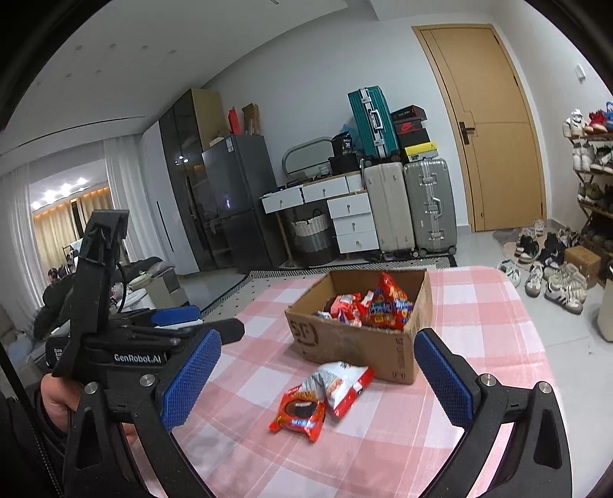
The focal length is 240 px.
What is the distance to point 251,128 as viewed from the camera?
8.092 feet

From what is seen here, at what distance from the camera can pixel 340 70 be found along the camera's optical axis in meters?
1.922

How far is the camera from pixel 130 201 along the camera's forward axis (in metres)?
2.897

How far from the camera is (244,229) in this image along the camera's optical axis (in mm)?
2630

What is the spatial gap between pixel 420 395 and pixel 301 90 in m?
2.898

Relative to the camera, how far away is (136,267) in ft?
5.618

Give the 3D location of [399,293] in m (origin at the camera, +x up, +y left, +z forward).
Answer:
(-0.044, -0.123, 0.343)

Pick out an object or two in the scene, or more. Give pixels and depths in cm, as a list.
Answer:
- red cookie pack (301, 414): 27.3 cm
- red chips bag (389, 303): 33.2 cm
- open cardboard box (356, 345): 32.5 cm

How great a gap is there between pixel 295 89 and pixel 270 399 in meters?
2.917

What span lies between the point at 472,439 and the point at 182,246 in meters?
3.906

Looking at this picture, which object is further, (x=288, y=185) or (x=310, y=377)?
(x=288, y=185)

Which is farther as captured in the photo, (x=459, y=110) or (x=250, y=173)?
(x=250, y=173)

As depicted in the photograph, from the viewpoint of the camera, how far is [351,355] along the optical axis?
34.3cm

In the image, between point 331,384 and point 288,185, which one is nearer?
point 331,384

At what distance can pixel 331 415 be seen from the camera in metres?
0.290

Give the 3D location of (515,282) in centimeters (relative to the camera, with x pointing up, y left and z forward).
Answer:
(-11.1, -122.0, 108.0)

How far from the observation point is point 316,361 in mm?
408

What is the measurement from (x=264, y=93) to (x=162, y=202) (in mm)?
2272
